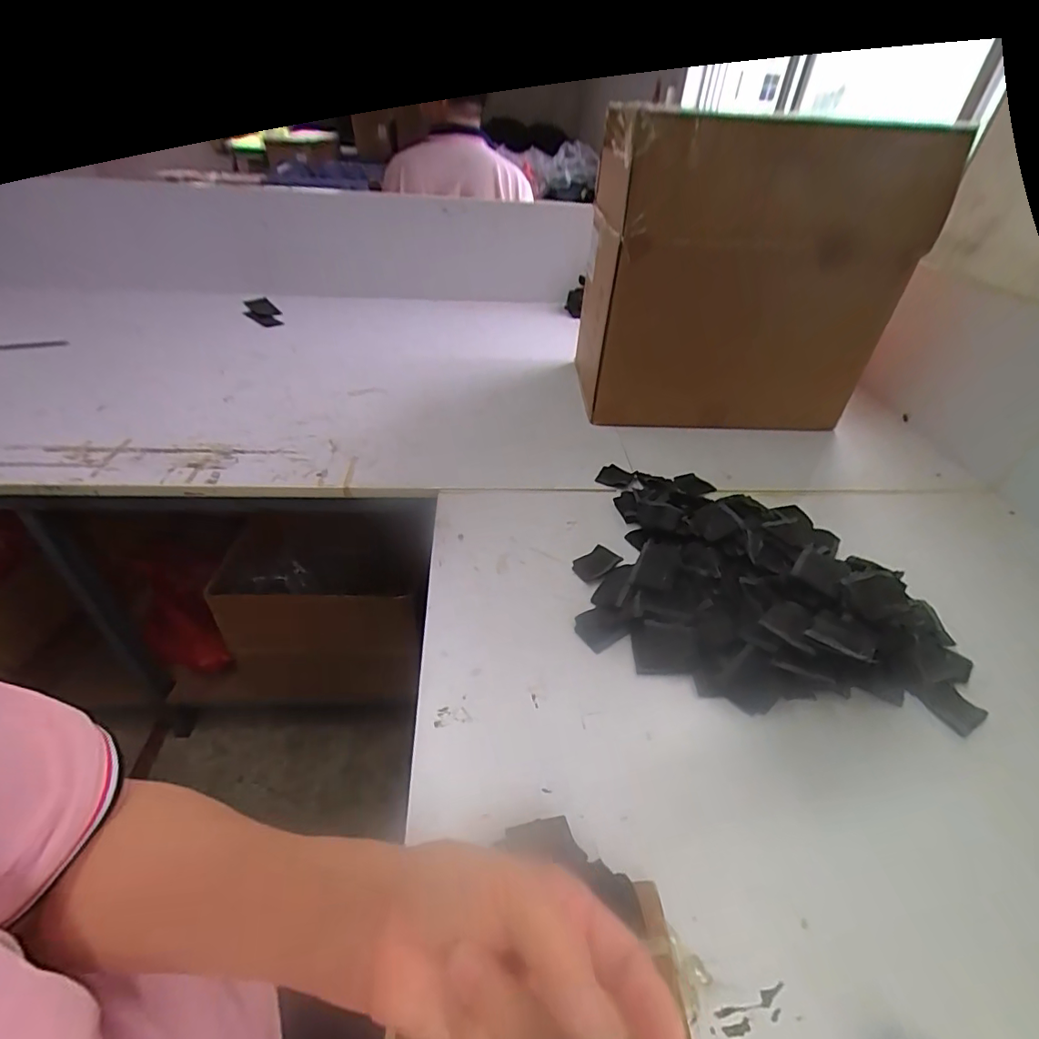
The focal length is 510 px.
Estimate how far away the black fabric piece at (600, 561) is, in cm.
63.7
